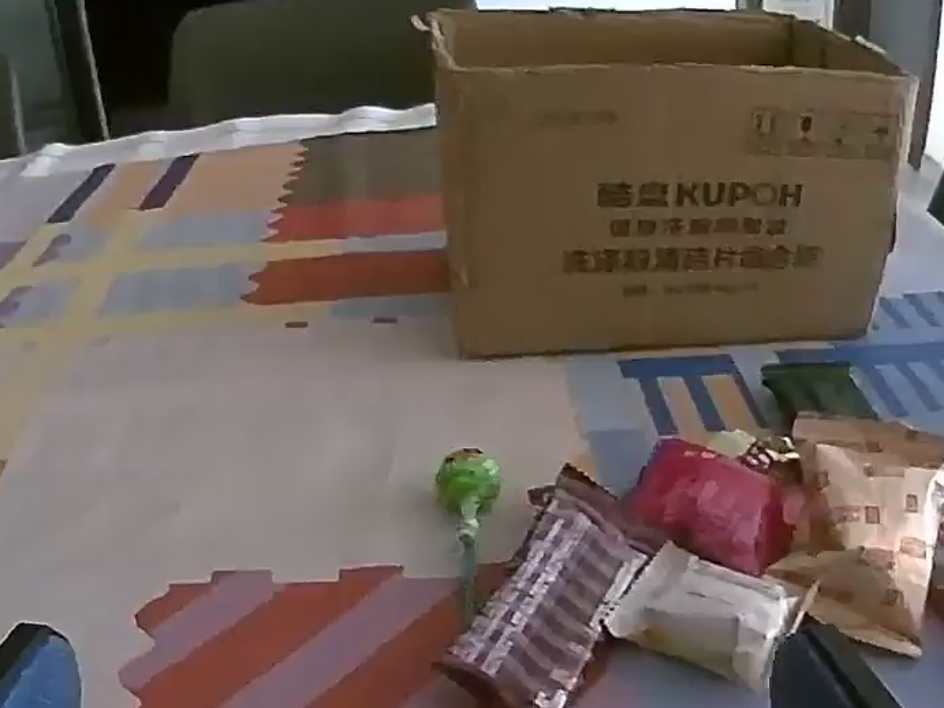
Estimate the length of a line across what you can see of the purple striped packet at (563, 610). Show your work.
Physical size ~ 3.7 cm
Edges: (508, 577), (602, 633)
Size in the image = sqrt((602 - 508)**2 + (633 - 577)**2) = 109 px
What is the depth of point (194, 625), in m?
0.295
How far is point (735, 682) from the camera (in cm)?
25.6
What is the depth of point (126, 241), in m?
0.591
